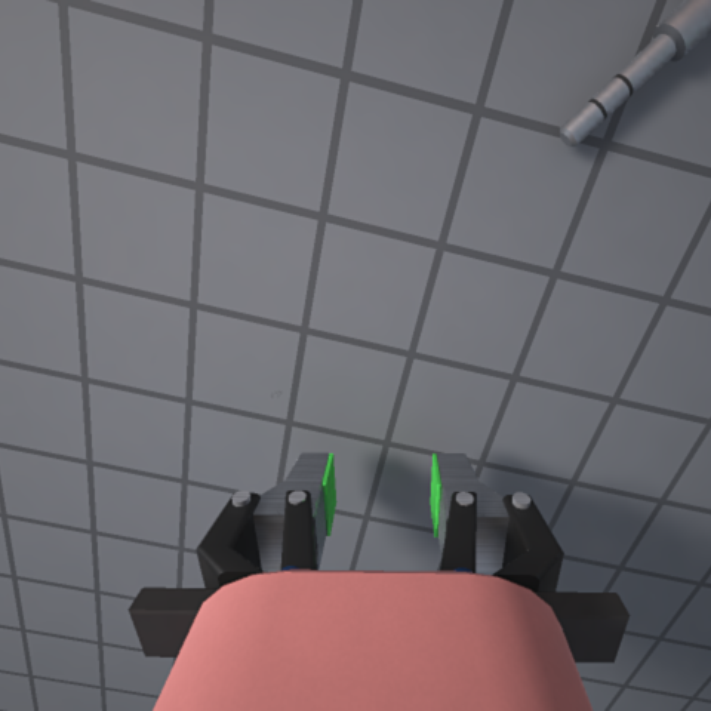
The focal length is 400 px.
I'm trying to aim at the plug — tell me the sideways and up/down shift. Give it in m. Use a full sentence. You point straight at the plug after moving 0.064 meters to the right and 0.118 meters up.
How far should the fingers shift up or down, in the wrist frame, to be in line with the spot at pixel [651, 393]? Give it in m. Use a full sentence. The up/down offset of the spot at pixel [651, 393] from the tool axis, in the end effector's frame, is 0.024 meters up.
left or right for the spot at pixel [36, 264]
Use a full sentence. Relative to the gripper, the spot at pixel [36, 264] is on the left.
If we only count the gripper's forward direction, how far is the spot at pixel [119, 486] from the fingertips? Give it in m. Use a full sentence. Along where the gripper points, the separation between its tips and the spot at pixel [119, 486] is 0.018 meters.
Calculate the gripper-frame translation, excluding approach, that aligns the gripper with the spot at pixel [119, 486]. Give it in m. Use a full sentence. To center the spot at pixel [119, 486] on the tool axis, the gripper moves 0.105 meters to the left and 0.020 meters down.
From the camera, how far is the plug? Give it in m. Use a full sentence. The photo places the plug at a depth of 0.097 meters.
